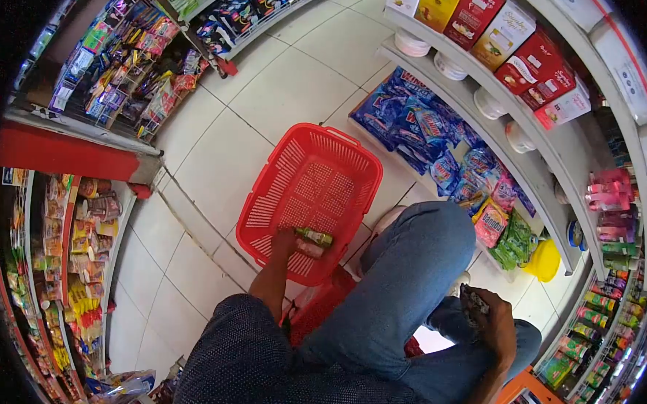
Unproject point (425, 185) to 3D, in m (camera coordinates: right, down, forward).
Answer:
(0.332, -0.057, 0.682)

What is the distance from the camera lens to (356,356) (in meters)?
0.299

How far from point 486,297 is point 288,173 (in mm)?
652

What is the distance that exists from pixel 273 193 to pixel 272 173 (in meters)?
0.098

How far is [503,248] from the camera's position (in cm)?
57.3

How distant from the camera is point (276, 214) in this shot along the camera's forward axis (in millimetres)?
801

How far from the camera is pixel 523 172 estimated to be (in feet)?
1.238

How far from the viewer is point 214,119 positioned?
33.83 inches

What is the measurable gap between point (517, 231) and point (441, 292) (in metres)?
0.569

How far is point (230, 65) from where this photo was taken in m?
0.787

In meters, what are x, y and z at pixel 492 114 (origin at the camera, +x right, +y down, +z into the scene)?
(0.367, -0.203, 0.366)

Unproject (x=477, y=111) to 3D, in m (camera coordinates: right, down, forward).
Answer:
(0.346, -0.214, 0.397)

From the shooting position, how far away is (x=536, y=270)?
568 mm

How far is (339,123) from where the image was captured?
79.9 cm

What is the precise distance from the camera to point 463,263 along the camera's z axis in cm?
27.4
